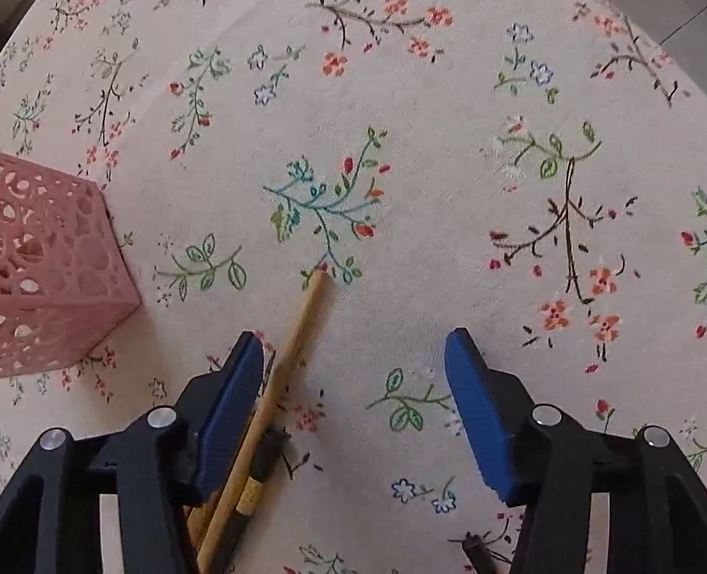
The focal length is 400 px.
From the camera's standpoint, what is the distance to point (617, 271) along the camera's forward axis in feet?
0.36

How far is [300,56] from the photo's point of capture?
0.439 feet

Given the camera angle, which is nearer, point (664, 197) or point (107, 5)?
point (664, 197)

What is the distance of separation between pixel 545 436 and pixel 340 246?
86mm

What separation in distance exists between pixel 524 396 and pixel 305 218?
8.9cm

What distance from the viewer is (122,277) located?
145mm

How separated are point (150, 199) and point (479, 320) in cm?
13.7

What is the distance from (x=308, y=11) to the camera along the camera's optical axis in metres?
0.13

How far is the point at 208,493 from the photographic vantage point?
2.75 inches

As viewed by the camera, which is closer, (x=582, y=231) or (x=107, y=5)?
(x=582, y=231)

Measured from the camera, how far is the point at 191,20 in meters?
0.15

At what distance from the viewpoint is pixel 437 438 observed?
123mm

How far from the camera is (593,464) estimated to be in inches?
2.64

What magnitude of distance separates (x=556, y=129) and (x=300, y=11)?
0.370 ft

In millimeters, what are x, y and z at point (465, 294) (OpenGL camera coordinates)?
(35, -3, -121)

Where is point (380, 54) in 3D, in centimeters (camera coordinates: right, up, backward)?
(1.0, 8.5, -12.7)
